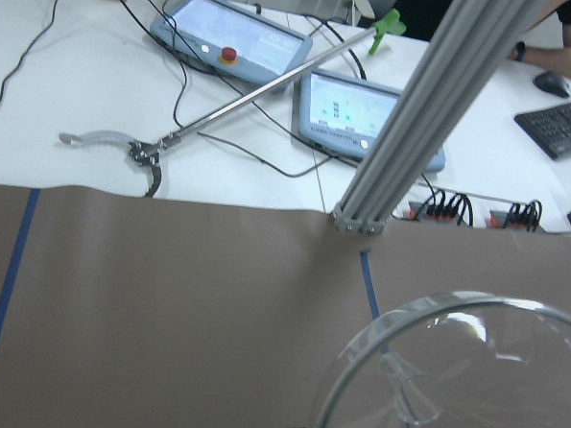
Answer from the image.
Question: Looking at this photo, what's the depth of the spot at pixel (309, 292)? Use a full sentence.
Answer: The spot at pixel (309, 292) is at a depth of 0.519 metres.

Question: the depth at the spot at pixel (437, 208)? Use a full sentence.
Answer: In this image, the depth of the spot at pixel (437, 208) is roughly 0.761 metres.

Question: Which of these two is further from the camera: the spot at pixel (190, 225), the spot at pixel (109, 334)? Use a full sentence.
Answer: Between the spot at pixel (190, 225) and the spot at pixel (109, 334), the greater distance from the camera belongs to the spot at pixel (190, 225).

